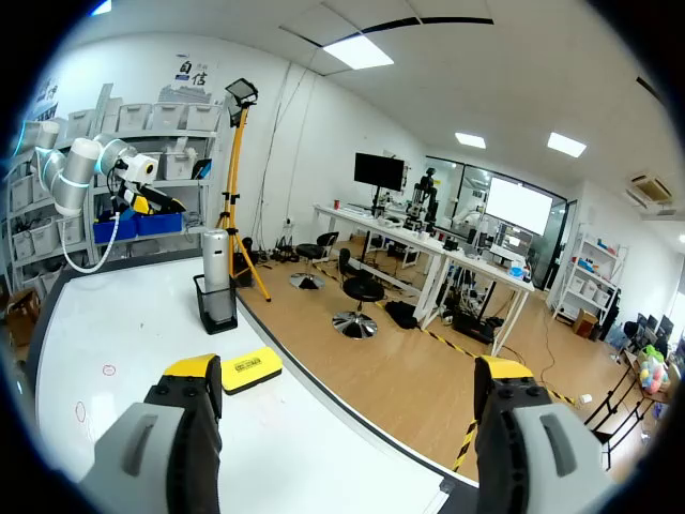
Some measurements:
How far away does the point at x=276, y=394 sit from the point where this was shot? Roughly is fine. Answer: The point at x=276, y=394 sits about 30 centimeters away.
Which object lies further away from the lens, the point at x=179, y=135 or the point at x=375, y=224? Answer: The point at x=375, y=224 is further.
distance the point at x=276, y=394 and the point at x=252, y=132
Roughly is fine. Answer: The distance is about 269 centimeters.
Does the point at x=439, y=125 lie beyond 700 centimeters of the camera? Answer: No.
Which is nearer to us in this shot, the point at x=240, y=232 or the point at x=252, y=132? Answer: It looks like the point at x=252, y=132 is nearer.
Judging from the image, how far is the point at x=375, y=224 from the point at x=179, y=135? Roughly is fine. Answer: Best guess: 192 centimeters.
Find the depth of the point at x=462, y=283. Roughly is fine. Answer: It's about 261 centimeters away.
How distant is the point at x=439, y=125 from the point at x=462, y=283? Roughly is fine. Answer: Looks like 306 centimeters.
